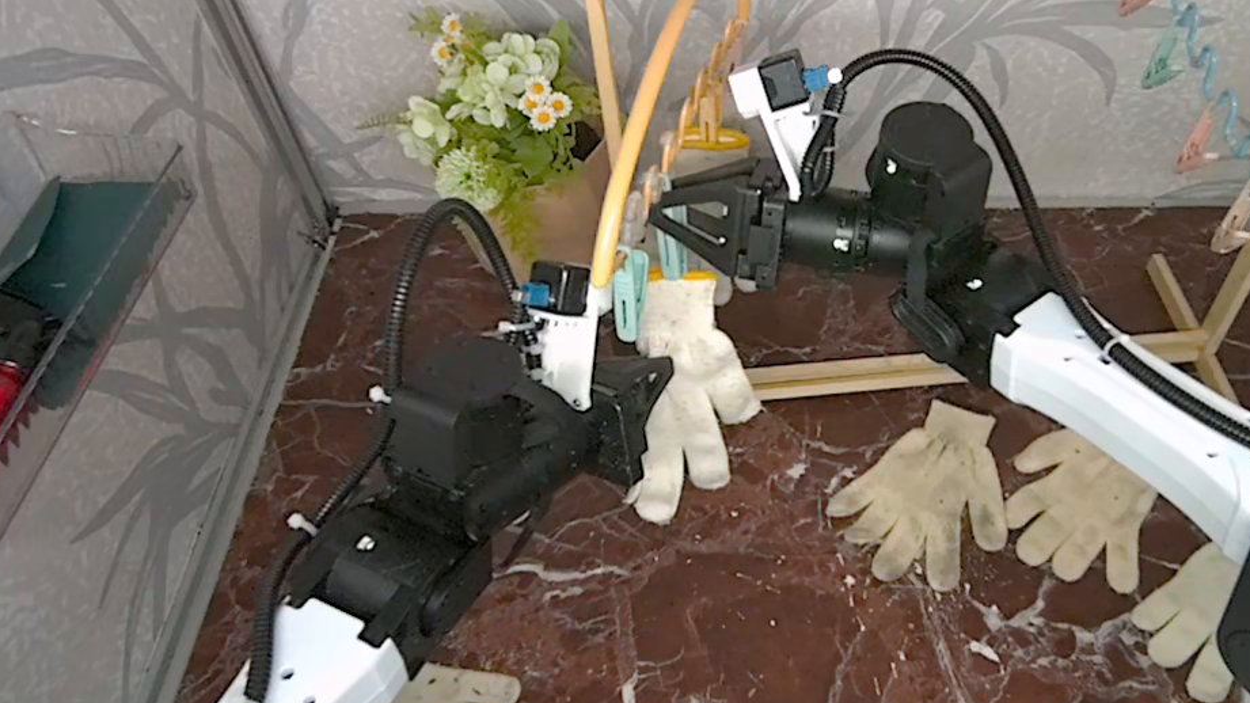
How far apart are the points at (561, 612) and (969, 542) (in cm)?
38.6
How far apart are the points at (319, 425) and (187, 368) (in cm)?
13.7
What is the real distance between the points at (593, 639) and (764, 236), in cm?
45.4
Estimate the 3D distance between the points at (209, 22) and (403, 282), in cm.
68.5
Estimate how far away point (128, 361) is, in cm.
91.5
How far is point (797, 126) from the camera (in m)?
0.650
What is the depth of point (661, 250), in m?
0.702
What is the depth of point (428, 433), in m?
0.520
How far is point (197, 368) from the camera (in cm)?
102.0
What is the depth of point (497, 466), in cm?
56.8
